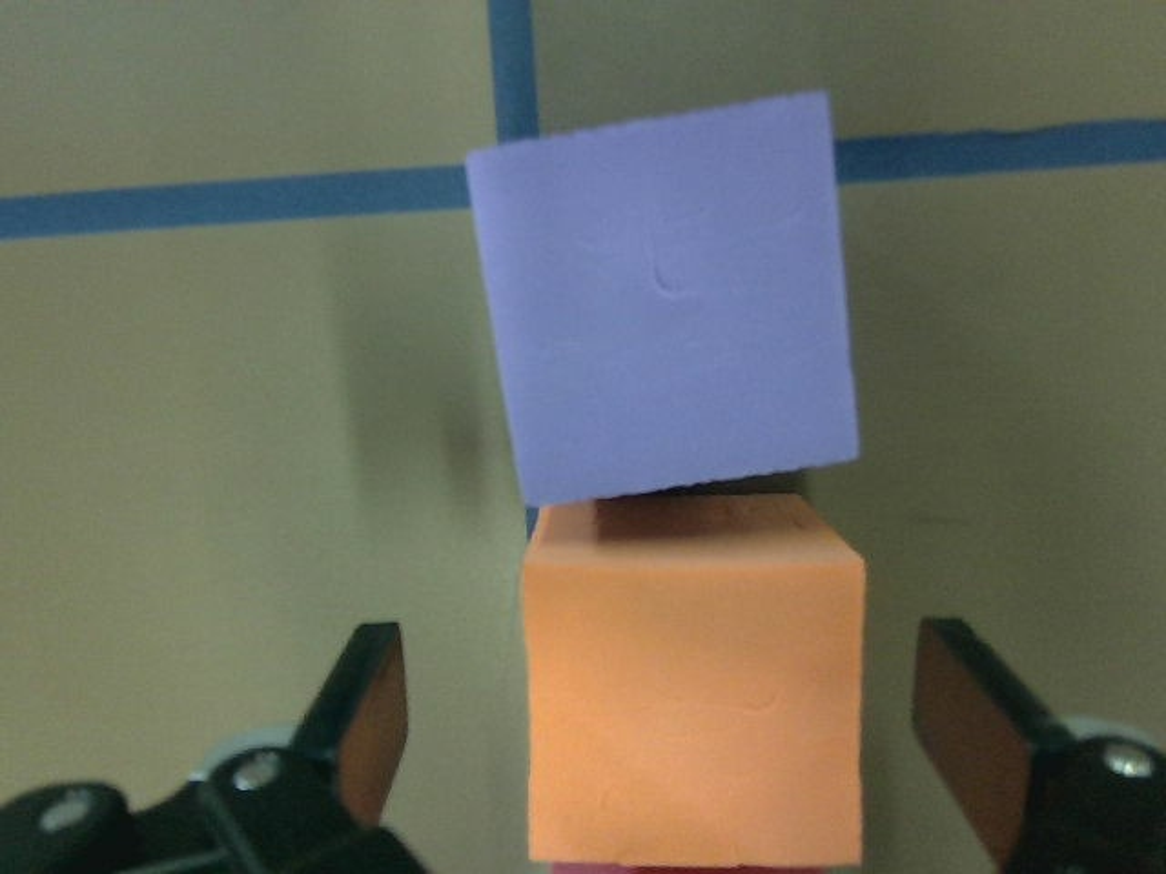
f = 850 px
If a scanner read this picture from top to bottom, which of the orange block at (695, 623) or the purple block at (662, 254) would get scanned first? the purple block
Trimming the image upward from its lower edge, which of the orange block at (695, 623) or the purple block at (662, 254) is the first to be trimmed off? the orange block
